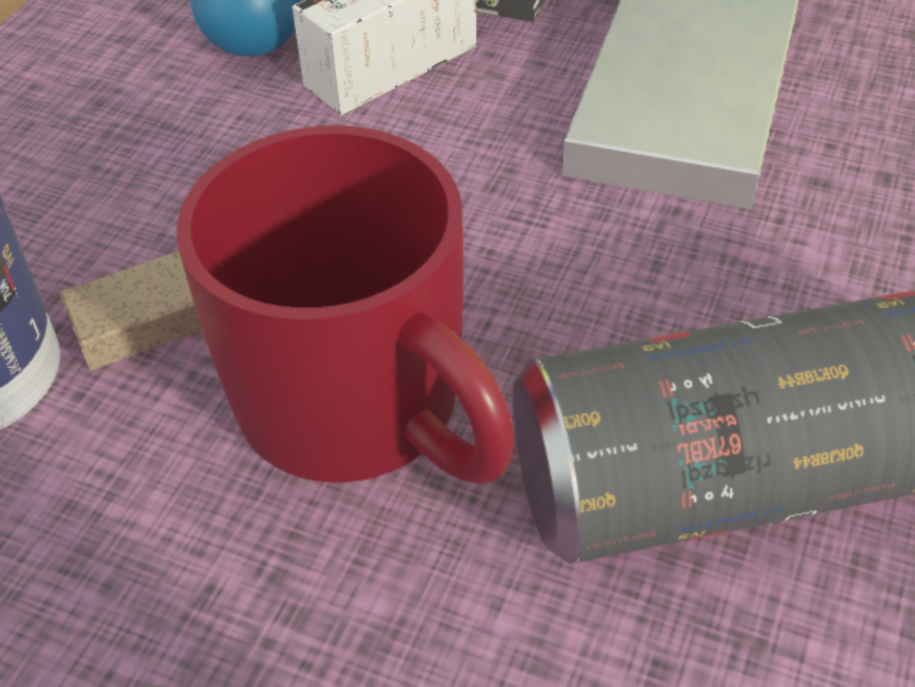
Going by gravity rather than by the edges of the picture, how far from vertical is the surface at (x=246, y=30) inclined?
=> approximately 0 degrees
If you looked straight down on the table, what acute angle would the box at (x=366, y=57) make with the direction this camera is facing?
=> approximately 52 degrees
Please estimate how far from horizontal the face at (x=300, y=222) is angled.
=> approximately 88 degrees
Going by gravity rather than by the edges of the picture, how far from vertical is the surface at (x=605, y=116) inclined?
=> approximately 90 degrees
